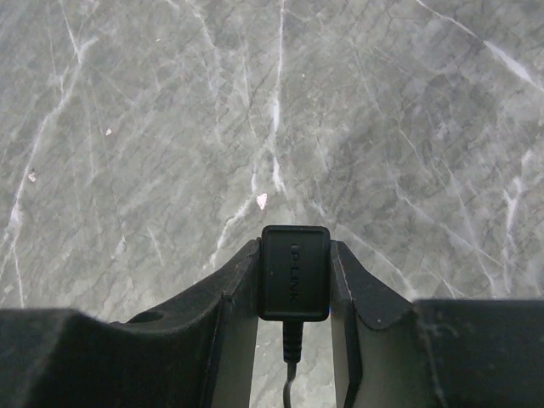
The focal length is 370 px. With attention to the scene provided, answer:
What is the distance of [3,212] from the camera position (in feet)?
1.02

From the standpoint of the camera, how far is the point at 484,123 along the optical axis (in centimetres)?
18.6

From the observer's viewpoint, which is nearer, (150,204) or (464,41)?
(464,41)

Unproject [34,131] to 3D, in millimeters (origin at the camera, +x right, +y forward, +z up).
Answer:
(-187, 311, 58)

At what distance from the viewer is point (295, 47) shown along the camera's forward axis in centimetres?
23.4

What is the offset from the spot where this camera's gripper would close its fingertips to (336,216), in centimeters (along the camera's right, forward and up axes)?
(2.6, 6.2, 1.1)

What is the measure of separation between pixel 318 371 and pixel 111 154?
0.672 ft

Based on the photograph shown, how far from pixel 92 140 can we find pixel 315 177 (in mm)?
176

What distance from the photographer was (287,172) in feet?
0.74

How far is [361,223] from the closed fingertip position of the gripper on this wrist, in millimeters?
69

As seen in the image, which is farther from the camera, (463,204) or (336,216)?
(336,216)

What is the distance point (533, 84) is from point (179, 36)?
0.751ft

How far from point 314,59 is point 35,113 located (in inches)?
9.10

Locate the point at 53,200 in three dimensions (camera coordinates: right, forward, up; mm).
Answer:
(-163, 295, 3)

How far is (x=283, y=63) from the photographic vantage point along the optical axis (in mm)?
236

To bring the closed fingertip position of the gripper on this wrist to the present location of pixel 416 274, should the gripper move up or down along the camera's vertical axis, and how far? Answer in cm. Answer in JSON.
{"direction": "down", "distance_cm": 2.0}

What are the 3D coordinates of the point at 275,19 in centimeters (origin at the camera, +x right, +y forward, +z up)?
(0.3, 24.2, 12.2)

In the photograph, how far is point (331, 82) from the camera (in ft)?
0.73

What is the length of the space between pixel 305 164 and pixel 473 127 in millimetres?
96

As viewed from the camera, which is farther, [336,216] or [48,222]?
[48,222]

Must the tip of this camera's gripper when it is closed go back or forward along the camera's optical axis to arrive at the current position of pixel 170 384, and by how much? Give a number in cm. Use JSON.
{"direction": "back", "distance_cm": 9.0}

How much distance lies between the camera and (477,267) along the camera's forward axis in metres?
0.18

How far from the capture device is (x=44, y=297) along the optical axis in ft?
0.94

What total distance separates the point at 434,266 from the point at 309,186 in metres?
0.08

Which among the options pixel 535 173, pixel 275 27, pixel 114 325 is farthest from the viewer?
pixel 275 27

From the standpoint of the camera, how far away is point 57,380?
3.6 cm

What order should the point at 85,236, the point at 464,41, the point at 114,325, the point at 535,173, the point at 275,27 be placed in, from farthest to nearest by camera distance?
the point at 85,236 → the point at 275,27 → the point at 464,41 → the point at 535,173 → the point at 114,325
